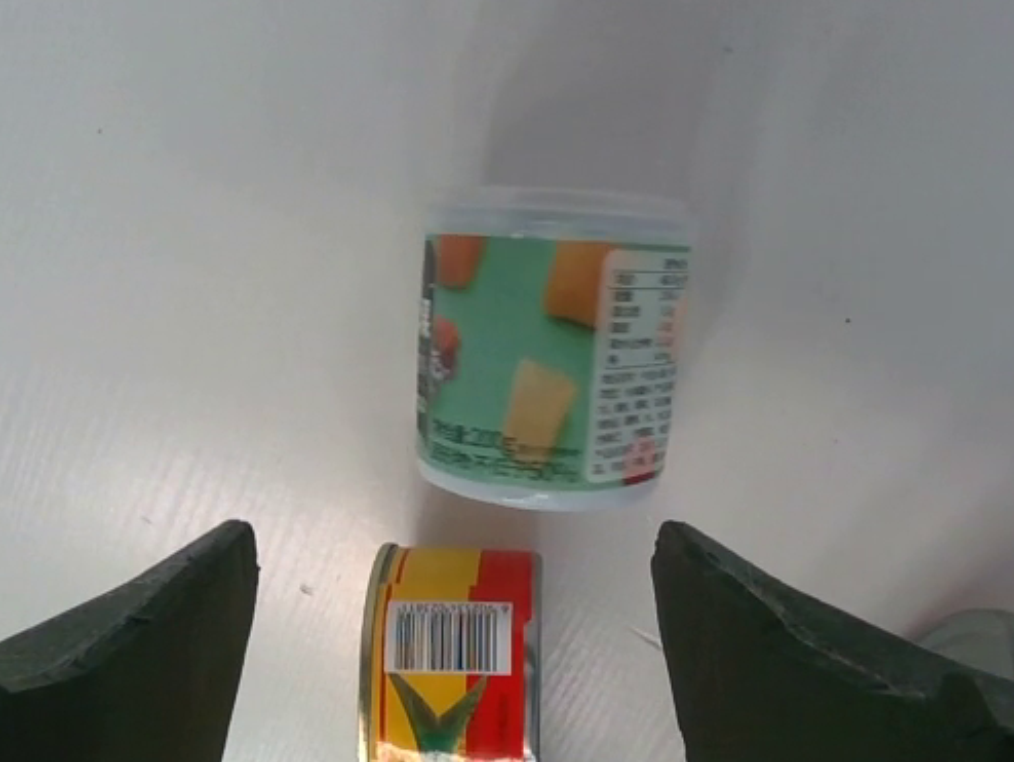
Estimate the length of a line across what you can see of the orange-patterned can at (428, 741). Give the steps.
Physical size ~ 4.3 cm
Opposite edges: (360, 741), (536, 741)
Size in pixels = 536 - 360 = 176 px
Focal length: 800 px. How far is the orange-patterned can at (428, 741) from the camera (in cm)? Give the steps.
Distance = focal length * physical size / size in pixels = 800 * 4.3 / 176 = 19.5 cm
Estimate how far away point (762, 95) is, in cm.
22.0
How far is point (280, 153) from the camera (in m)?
0.236
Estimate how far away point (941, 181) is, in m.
0.220
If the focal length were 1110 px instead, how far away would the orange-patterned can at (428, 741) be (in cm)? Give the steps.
Distance = focal length * physical size / size in pixels = 1110 * 4.3 / 176 = 27.1 cm
